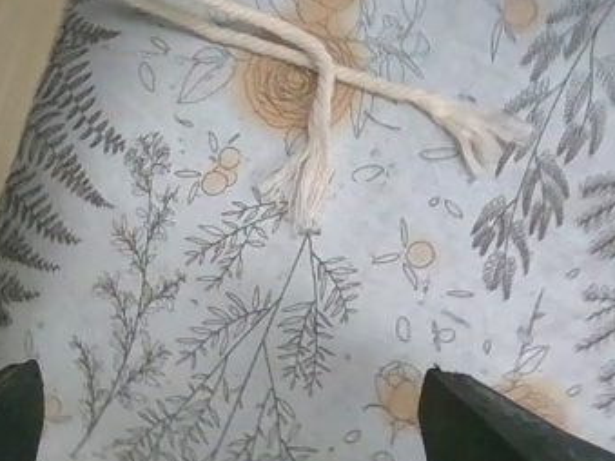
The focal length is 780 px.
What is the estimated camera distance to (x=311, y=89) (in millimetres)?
283

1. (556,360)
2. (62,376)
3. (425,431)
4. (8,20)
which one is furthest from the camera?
(62,376)

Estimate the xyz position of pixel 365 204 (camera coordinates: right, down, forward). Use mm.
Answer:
(19, -8, 273)

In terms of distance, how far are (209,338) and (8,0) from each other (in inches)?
5.13

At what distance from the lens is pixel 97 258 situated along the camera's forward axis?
0.28 m

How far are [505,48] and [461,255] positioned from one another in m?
0.07

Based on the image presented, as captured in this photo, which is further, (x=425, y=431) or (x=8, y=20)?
(x=8, y=20)

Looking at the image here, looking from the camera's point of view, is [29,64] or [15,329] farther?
[15,329]

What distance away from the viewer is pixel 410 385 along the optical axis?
259 millimetres

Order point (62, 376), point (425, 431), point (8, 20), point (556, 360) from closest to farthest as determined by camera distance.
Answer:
point (425, 431) → point (8, 20) → point (556, 360) → point (62, 376)

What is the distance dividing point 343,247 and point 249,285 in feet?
0.12

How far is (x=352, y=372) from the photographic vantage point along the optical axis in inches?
10.35

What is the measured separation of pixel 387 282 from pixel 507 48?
3.50 inches

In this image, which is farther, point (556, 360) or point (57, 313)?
point (57, 313)

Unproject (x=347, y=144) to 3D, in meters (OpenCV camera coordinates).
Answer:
(0.013, -0.029, 0.278)

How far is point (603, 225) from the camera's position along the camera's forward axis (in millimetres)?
260

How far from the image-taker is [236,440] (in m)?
0.26

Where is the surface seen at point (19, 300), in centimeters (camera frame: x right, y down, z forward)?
(-10.9, 2.6, 28.6)

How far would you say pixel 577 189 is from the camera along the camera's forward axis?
26.3cm

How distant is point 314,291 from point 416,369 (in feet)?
0.14

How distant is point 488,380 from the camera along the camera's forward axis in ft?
0.84

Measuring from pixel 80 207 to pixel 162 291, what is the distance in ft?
0.15

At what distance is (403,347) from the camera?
0.859ft
